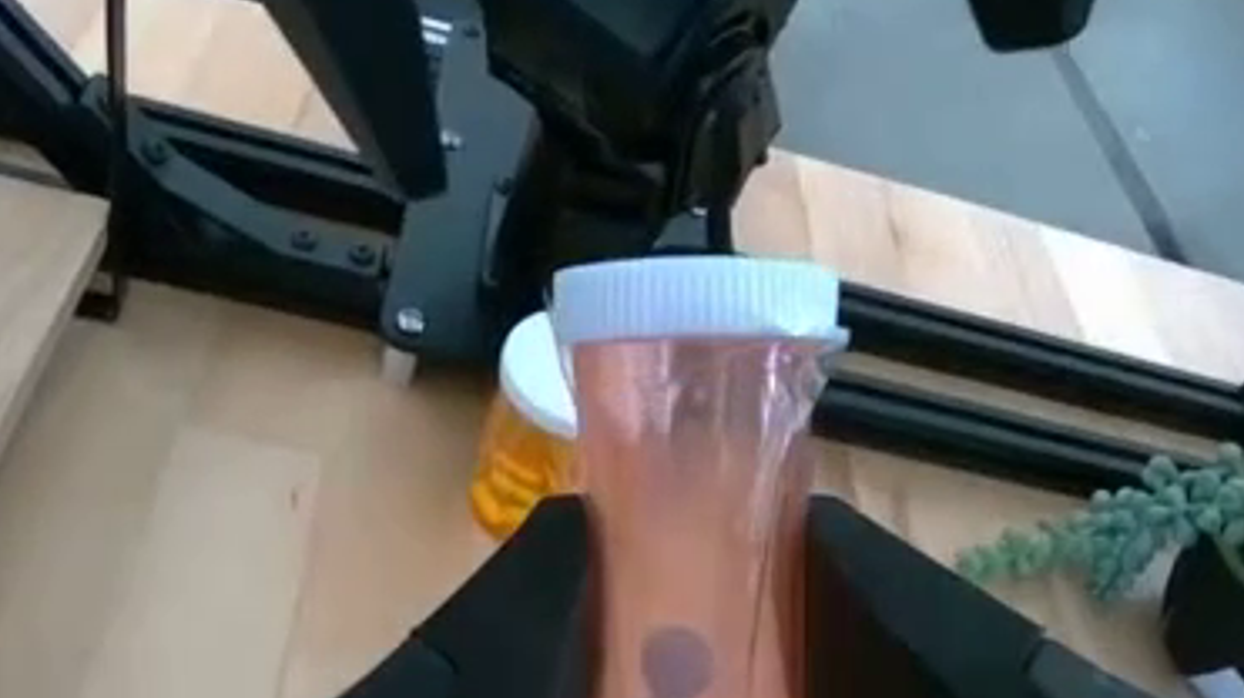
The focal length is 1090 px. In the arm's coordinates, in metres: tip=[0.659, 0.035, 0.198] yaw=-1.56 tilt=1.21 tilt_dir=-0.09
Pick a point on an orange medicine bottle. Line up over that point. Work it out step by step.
Orange medicine bottle: at (531, 427)
Where the gripper would land: (691, 569)
Offset right in the image ~ 0.010 m, ignoring height (the point only appears left of the landing spot because of the viewpoint)
Offset up in the image ~ 0.156 m
Image right, in the arm's axes = (cos(yaw), sin(yaw)) = (cos(-1.56), sin(-1.56)) = (0.011, -1.000)
Image up, in the arm's axes = (-sin(yaw), cos(yaw)) = (1.000, 0.011)
Move = offset right * image right + offset up * image up = 0.010 * (0.011, -1.000) + 0.156 * (1.000, 0.011) = (0.156, -0.008) m
New position = tip + move = (0.659, 0.035) + (0.156, -0.008) = (0.815, 0.027) m
Distance to move = sqrt(0.156**2 + (-0.008)**2) = 0.156 m
Lined up before moving (within 0.02 m)? 0.156 >= 0.02, so no
